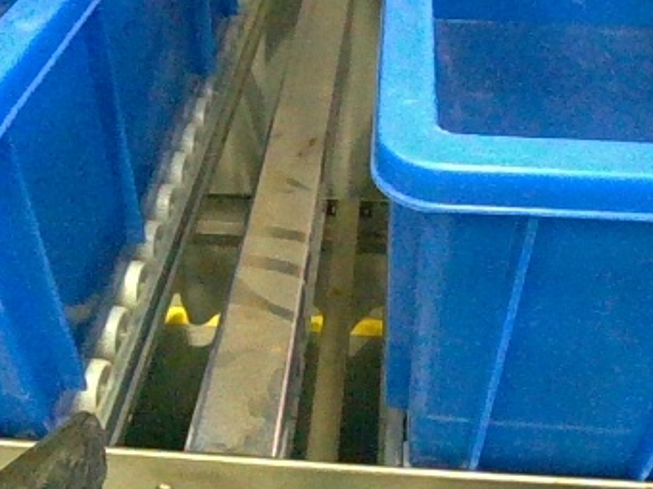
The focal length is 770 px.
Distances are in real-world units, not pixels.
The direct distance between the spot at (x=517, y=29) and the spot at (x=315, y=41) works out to 19.9 cm.
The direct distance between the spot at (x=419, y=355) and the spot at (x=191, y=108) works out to 30.6 cm.
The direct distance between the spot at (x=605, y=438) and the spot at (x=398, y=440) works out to 8.1 cm.
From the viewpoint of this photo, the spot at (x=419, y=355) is 26.5 cm away.
